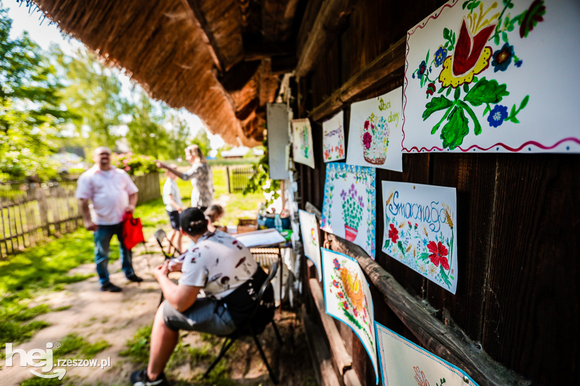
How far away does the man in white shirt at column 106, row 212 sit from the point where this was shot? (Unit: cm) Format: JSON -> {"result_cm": 370.1}
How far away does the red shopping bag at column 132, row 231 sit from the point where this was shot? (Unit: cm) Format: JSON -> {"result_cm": 390.4}
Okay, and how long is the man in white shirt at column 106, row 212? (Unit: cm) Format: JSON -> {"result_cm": 174.2}
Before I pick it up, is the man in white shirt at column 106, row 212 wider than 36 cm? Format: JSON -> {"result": true}
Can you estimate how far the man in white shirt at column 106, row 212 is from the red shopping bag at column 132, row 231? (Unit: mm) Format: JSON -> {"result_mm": 383}
